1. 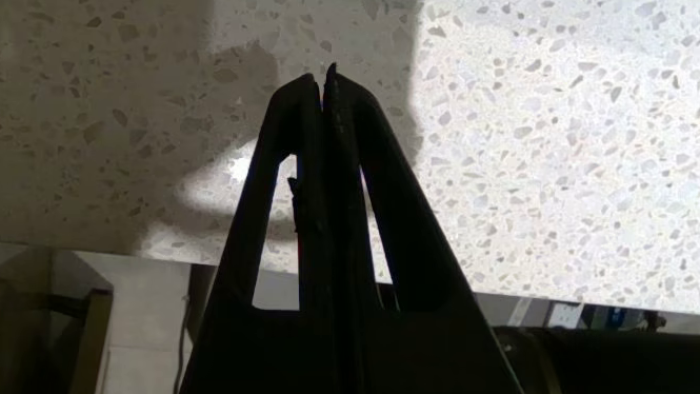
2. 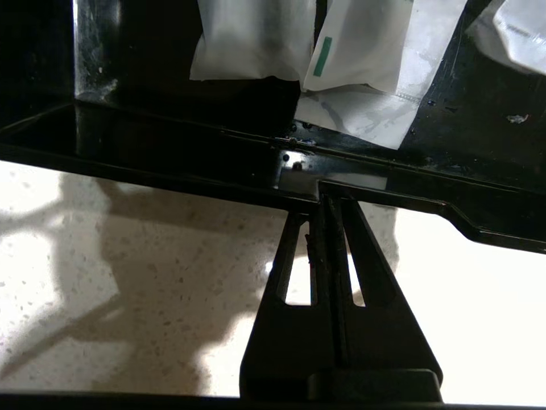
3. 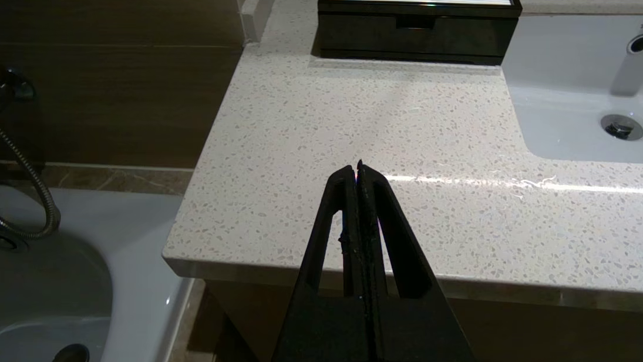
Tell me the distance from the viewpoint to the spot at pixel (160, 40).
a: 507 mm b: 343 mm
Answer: a
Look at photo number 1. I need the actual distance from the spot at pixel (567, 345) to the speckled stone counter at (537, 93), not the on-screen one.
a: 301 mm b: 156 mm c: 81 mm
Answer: a
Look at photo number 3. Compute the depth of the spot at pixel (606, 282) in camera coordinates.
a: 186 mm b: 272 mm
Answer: b
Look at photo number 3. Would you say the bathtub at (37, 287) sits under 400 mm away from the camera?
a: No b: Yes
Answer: a
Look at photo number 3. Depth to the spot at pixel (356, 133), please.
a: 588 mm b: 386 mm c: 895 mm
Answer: b
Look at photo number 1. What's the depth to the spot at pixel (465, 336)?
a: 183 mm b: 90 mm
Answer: b
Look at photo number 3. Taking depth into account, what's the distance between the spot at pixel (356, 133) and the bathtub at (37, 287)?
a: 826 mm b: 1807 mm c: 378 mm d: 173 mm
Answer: a
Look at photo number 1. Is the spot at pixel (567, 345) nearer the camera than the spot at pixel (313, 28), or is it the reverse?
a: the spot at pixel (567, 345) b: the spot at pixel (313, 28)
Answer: b
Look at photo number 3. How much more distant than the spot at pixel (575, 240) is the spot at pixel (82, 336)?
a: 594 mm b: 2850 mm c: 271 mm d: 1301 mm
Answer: a
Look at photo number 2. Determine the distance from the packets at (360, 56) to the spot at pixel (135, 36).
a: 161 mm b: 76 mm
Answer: b
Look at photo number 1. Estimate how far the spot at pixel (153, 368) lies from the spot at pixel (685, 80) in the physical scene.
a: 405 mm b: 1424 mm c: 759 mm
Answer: b
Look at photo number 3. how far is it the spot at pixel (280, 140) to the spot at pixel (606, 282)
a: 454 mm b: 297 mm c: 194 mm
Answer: b
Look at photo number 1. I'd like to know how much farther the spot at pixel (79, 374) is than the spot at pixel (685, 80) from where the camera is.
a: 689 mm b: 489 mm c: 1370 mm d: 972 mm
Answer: d
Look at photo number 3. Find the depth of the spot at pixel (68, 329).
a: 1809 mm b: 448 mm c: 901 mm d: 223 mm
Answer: c
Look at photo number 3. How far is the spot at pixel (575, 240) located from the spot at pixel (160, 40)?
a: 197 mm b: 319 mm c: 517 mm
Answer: c
